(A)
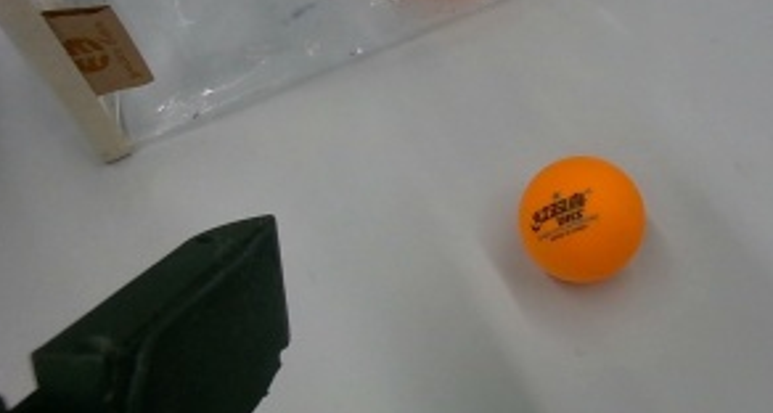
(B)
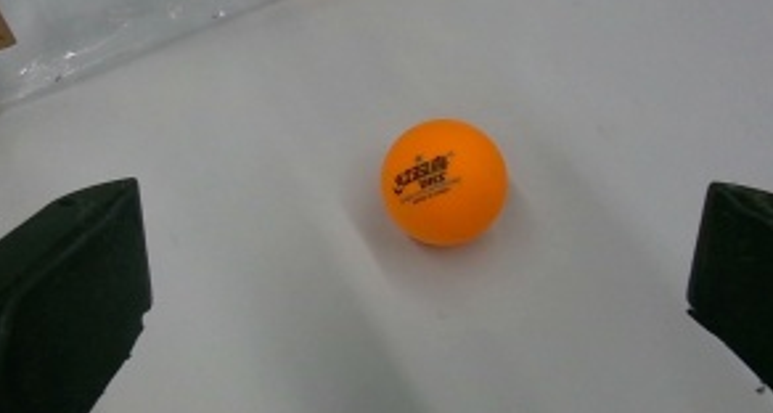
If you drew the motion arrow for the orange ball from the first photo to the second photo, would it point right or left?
Left.

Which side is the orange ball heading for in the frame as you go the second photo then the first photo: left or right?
Right.

